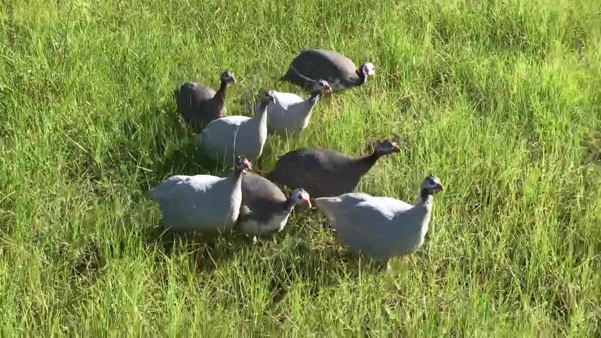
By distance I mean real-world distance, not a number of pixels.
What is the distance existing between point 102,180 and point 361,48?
397 cm

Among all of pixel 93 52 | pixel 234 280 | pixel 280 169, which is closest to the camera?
pixel 234 280

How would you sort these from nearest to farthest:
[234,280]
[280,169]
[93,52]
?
1. [234,280]
2. [280,169]
3. [93,52]

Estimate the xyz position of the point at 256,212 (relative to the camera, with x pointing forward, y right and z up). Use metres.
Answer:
(6.45, -0.24, -0.24)

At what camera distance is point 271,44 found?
10.5 meters

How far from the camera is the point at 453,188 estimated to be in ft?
23.9

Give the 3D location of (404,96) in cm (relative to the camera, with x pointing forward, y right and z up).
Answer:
(947, 83, 58)

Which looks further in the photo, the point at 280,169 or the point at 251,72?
the point at 251,72

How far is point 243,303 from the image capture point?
5.47 meters

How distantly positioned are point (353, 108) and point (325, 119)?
8.8 inches

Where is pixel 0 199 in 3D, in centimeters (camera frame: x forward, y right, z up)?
(649, -164, -17)

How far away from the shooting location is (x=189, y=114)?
821 centimetres

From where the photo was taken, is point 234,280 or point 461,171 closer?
point 234,280

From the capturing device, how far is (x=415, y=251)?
622 cm

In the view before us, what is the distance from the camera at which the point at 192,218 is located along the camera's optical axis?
626 centimetres

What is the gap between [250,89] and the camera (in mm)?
9305

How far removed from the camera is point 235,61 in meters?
9.99

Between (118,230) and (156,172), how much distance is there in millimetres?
1312

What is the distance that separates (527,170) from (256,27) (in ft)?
14.0

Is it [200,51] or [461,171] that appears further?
[200,51]

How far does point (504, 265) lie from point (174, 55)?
14.7ft

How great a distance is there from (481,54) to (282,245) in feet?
14.6

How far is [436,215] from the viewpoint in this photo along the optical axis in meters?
6.71
